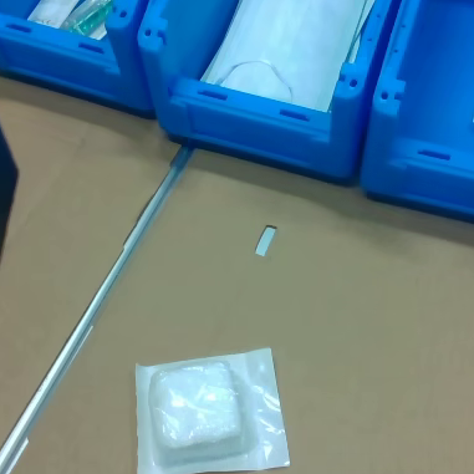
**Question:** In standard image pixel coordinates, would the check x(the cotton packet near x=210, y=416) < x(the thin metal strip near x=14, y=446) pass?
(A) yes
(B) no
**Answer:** B

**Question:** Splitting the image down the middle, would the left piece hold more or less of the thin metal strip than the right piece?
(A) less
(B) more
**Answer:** B

